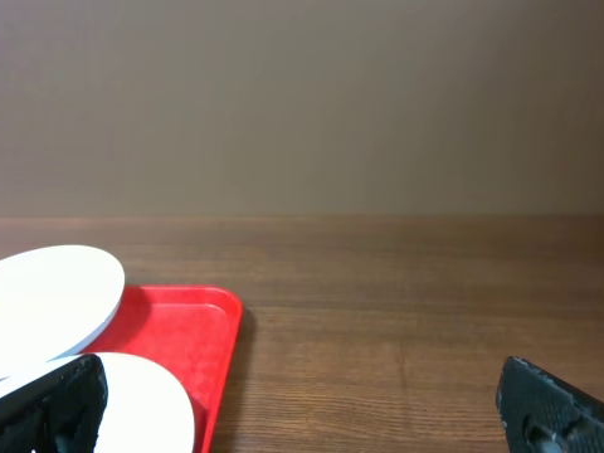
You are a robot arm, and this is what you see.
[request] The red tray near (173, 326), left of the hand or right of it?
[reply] left
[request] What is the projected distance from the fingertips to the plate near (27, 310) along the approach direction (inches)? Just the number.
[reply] 10.4
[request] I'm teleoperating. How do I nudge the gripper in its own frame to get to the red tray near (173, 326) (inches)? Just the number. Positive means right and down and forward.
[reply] -5.0, 7.1, 9.6
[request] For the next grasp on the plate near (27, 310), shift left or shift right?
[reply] left
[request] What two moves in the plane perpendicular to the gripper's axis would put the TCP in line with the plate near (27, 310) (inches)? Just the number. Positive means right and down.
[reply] -11.1, 7.0
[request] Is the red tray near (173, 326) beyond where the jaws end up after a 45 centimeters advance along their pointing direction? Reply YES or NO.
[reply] NO
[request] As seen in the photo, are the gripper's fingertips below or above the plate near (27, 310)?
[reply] below
